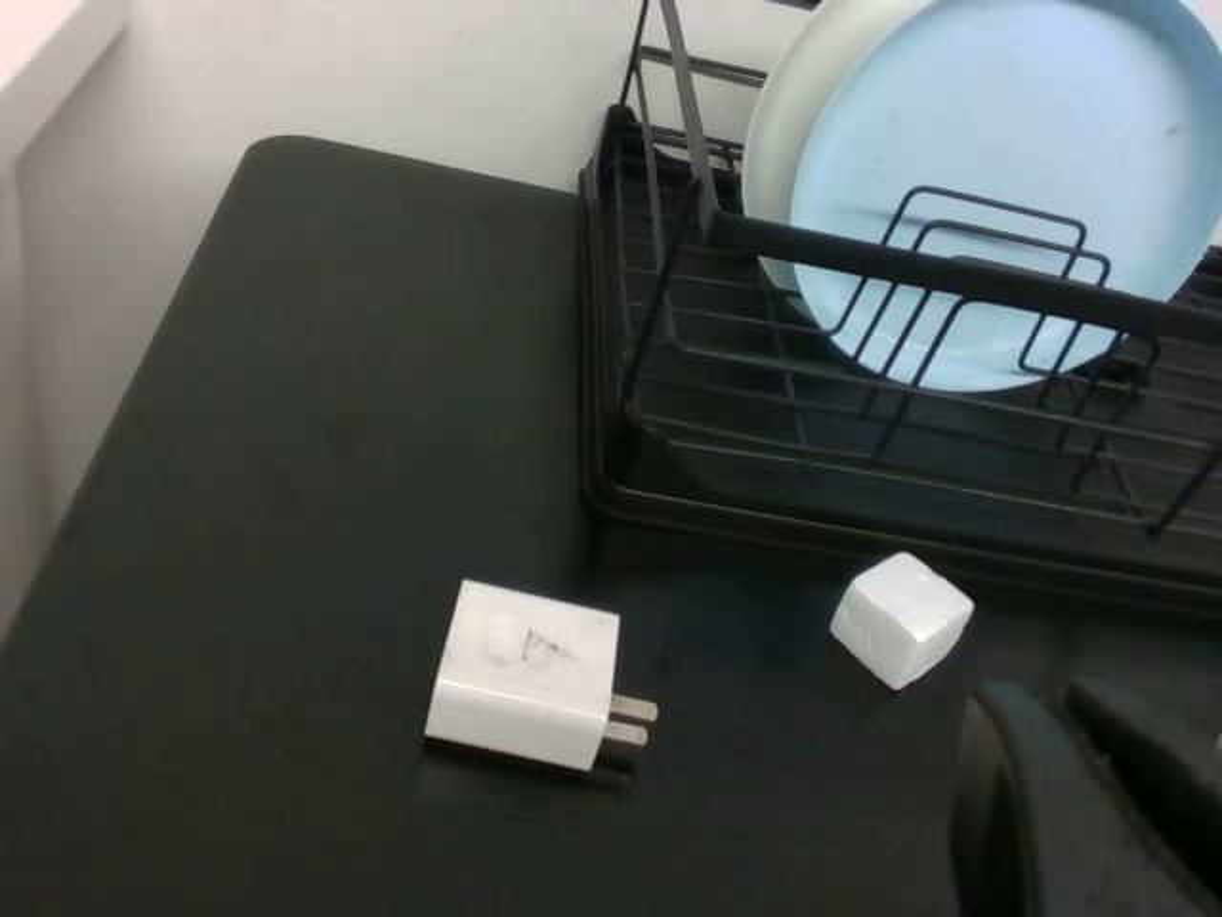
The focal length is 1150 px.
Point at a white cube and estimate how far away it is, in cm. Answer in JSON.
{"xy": [902, 616], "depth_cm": 42.3}
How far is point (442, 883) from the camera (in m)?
0.331
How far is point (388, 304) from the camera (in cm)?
56.3
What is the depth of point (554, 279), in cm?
61.6
